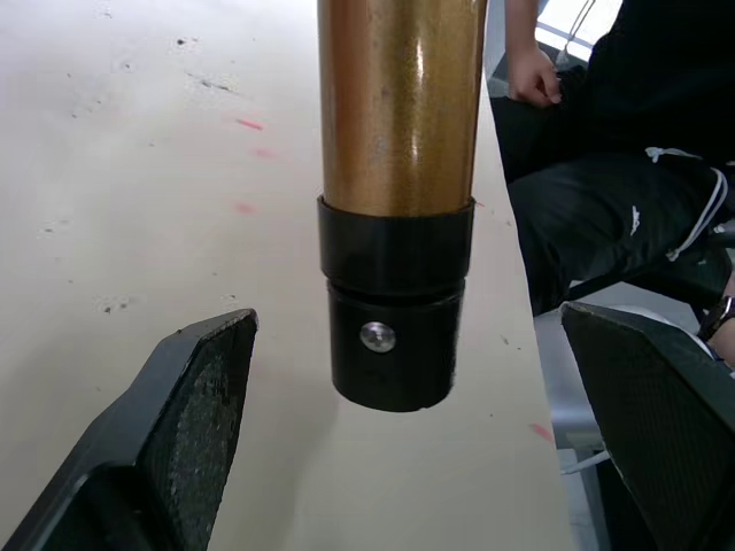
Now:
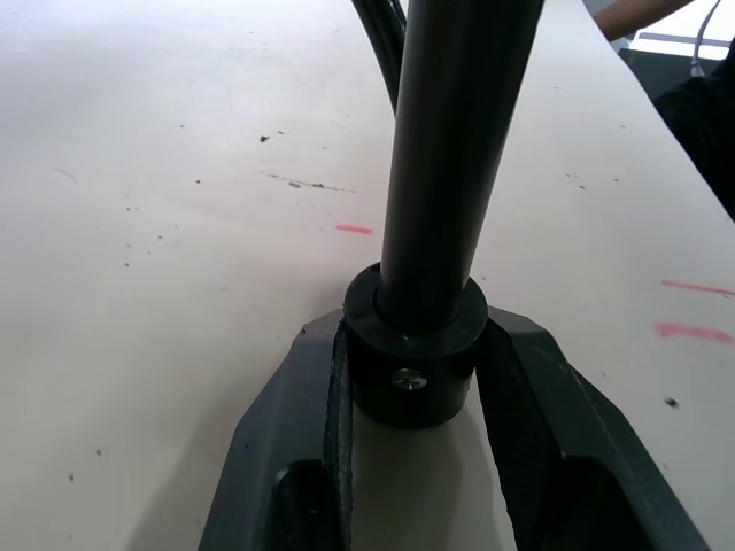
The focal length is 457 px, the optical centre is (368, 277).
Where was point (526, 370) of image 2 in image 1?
on the gripper
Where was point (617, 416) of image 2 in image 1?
on the gripper
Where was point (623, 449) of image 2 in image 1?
on the gripper
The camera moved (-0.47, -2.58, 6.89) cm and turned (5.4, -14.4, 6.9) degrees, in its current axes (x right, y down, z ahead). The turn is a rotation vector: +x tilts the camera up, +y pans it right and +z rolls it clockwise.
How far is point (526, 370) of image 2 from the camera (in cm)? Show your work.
In image 1: it moves with the camera, so can't triangulate
Estimated depth ≈ 6.9 cm
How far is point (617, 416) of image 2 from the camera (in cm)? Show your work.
In image 1: it moves with the camera, so can't triangulate
Estimated depth ≈ 6.4 cm
